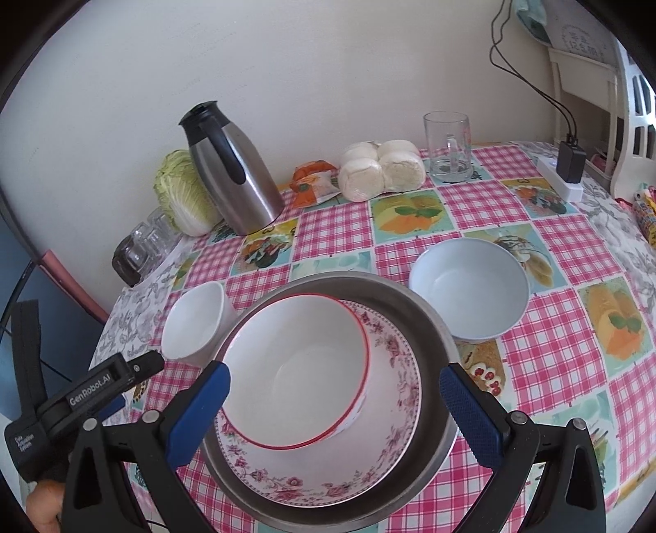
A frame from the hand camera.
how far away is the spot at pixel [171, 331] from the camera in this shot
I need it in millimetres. around 291 millimetres
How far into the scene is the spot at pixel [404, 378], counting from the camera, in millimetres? around 175 millimetres
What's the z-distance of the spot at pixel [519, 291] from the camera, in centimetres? around 18.1 centimetres
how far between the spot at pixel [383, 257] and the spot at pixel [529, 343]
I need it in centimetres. around 21.0 centimetres
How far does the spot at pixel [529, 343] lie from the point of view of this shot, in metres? around 0.190 metres
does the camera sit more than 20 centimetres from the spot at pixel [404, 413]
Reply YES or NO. NO
